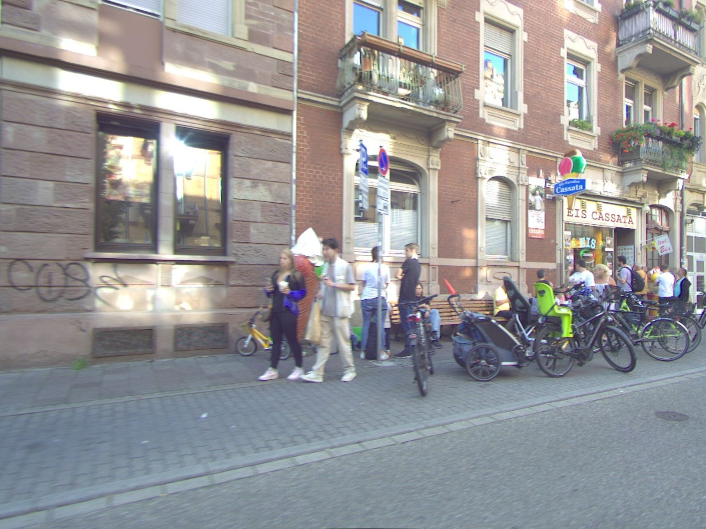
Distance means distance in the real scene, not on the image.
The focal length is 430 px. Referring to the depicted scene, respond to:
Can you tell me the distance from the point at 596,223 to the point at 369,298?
8916 mm

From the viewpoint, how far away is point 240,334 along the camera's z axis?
7.01 m

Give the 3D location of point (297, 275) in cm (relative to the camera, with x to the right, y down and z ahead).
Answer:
(-71, 13, 567)

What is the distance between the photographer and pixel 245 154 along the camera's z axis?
7455 mm

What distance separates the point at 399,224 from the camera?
9462 mm

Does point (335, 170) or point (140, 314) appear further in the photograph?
point (335, 170)

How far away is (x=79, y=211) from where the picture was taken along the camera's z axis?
20.6ft

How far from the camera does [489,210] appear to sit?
1057 cm

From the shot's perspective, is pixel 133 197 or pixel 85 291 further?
pixel 133 197

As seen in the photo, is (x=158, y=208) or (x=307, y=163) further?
(x=307, y=163)

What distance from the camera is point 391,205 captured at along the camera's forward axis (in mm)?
9279

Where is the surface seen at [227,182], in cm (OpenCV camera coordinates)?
(-207, -129, 726)

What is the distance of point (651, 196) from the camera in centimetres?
1371

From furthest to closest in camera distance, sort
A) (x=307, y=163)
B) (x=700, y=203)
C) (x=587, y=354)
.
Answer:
1. (x=700, y=203)
2. (x=307, y=163)
3. (x=587, y=354)

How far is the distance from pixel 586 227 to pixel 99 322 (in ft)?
42.9

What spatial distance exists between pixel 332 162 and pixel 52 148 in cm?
432

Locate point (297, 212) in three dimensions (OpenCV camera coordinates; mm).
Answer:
(-1017, -921, 8035)

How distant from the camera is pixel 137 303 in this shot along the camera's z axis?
6.65m

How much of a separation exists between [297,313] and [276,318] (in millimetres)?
275

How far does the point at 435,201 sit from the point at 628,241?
7697 millimetres

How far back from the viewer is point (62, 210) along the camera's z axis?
622 cm

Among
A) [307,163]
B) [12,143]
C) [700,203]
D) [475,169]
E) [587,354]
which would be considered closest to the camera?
[12,143]

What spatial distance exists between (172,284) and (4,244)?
2096 millimetres
